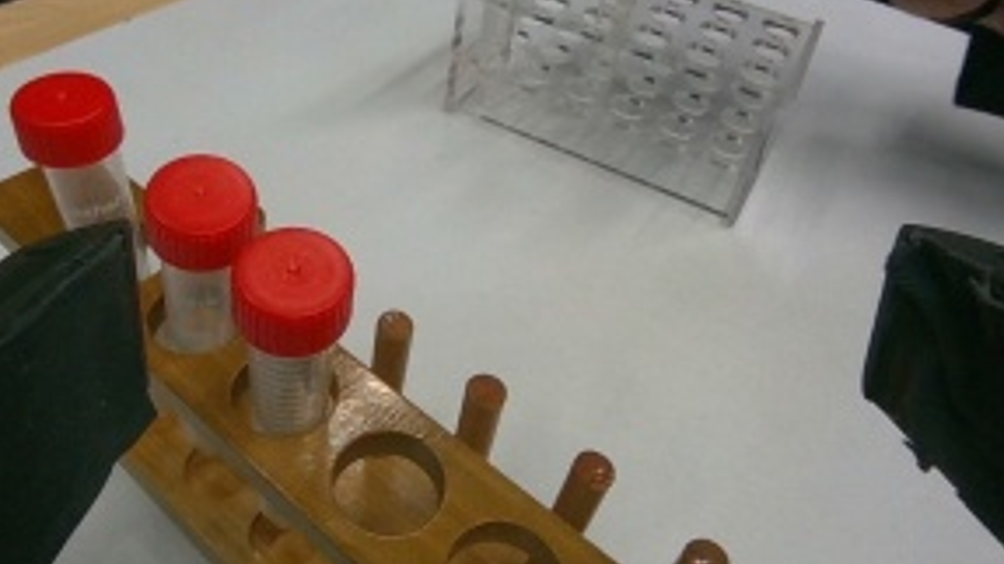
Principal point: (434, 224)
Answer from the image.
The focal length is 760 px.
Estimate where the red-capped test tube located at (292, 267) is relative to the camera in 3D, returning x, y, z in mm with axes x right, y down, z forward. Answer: (-24, 7, 130)
